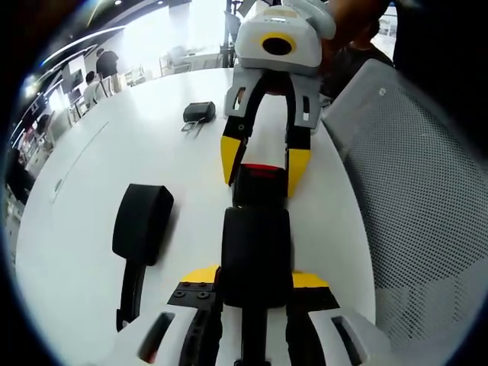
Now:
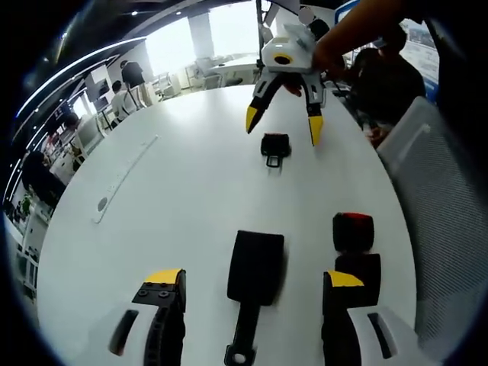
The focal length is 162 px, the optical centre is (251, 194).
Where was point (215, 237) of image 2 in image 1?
[123, 198]
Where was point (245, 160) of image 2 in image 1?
[168, 130]
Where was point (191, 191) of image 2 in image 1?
[117, 161]
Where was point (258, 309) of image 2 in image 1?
[142, 270]
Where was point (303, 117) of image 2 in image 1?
hidden
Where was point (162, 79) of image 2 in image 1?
[135, 69]
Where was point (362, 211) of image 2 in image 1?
hidden
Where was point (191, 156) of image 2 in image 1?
[127, 133]
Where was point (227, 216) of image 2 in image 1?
[137, 178]
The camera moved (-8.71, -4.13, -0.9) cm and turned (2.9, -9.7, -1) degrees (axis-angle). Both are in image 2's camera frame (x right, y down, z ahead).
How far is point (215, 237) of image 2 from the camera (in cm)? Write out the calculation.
Same point in image 1: (123, 198)
Lens distortion: too large to triangulate
Depth ≈ 18.7 cm
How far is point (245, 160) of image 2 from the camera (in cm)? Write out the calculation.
Same point in image 1: (168, 130)
Lens distortion: too large to triangulate
Depth ≈ 26.8 cm
